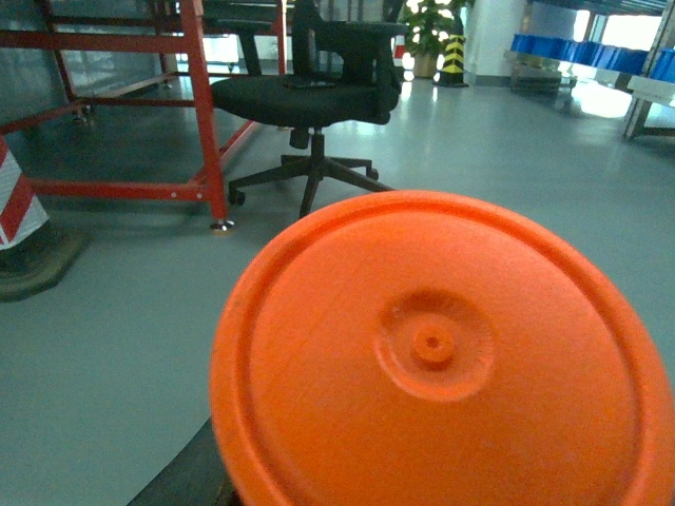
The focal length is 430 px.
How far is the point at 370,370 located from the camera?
0.232 feet

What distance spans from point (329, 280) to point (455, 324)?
2.3cm

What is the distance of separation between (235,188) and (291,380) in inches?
62.07

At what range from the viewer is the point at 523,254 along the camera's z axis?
0.07 meters

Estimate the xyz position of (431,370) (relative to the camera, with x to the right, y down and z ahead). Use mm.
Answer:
(14, 18, 69)

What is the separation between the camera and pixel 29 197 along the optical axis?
1.17 meters

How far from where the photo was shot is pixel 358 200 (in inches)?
3.05

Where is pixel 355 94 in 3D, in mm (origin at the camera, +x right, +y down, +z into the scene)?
(31, -493, 1241)

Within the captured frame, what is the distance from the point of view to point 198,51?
3.710 ft

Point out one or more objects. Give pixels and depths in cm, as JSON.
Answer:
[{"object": "large orange round plastic disc", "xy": [443, 359], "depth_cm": 6.9}, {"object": "red-and-white striped cone", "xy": [21, 221], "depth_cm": 112.7}]

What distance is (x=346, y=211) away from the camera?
0.08 meters

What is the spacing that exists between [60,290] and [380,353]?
128.1cm

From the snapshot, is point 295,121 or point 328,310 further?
point 295,121

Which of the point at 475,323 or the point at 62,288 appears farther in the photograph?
the point at 62,288

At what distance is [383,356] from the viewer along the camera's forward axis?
71mm

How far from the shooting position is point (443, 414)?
6.8cm

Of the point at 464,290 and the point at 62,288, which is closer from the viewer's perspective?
the point at 464,290

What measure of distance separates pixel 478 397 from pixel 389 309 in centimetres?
2.0
